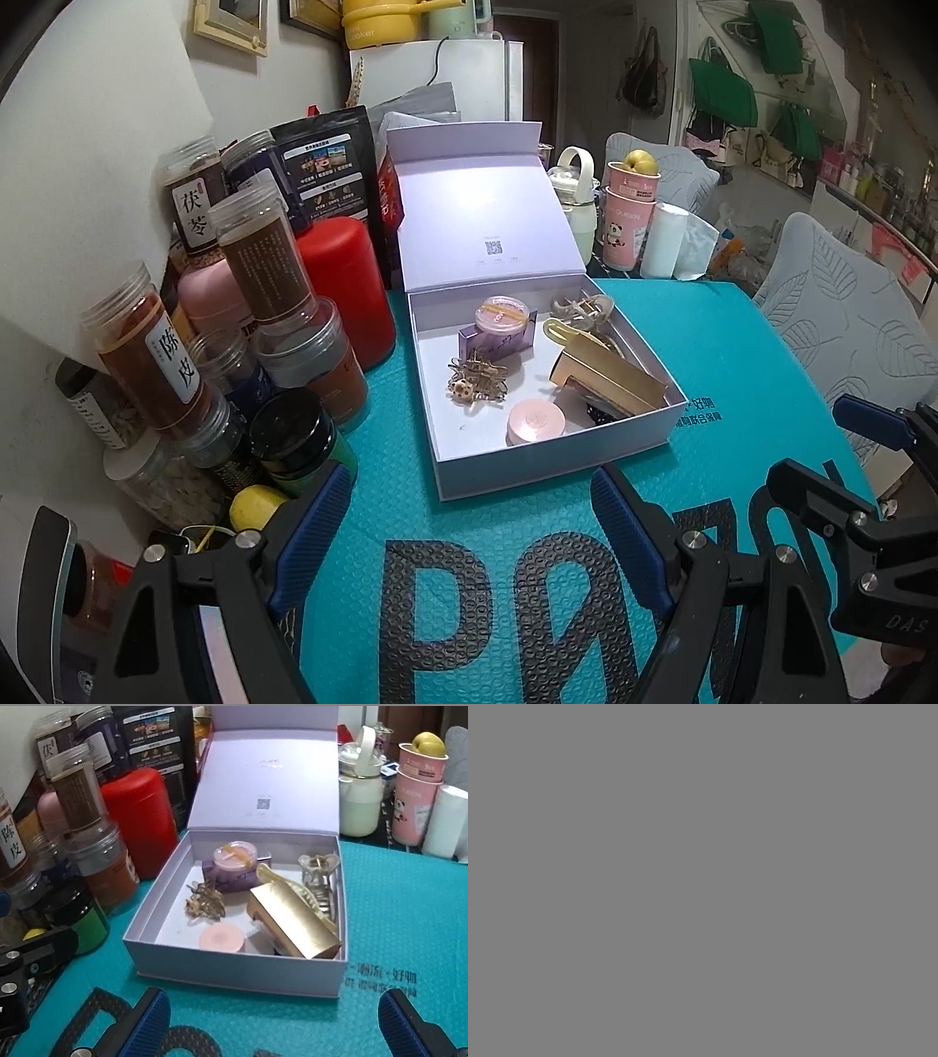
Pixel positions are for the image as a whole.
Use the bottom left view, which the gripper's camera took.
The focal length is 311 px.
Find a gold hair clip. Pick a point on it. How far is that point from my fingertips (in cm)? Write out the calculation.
Where the fingertips would meet: pixel (277, 991), depth: about 12.9 cm
Gold hair clip: pixel (205, 904), depth: about 38.8 cm
Ahead = object depth - fingertip depth = 38.8 - 12.9 = 25.9 cm
Right of the fingertips: about -8.9 cm
Down from the fingertips: about -3.8 cm
Total distance = sqrt(ahead^2 + right^2 + down^2) = sqrt(25.9^2 + (-8.9)^2 + (-3.8)^2) = 27.6 cm
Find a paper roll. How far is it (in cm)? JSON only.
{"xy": [448, 821], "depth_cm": 44.6}
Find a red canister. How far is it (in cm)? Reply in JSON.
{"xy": [139, 821], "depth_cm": 39.0}
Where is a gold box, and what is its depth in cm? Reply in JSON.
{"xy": [292, 923], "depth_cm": 30.2}
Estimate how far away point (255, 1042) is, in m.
0.268
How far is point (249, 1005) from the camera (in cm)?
29.8
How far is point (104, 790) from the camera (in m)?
0.364
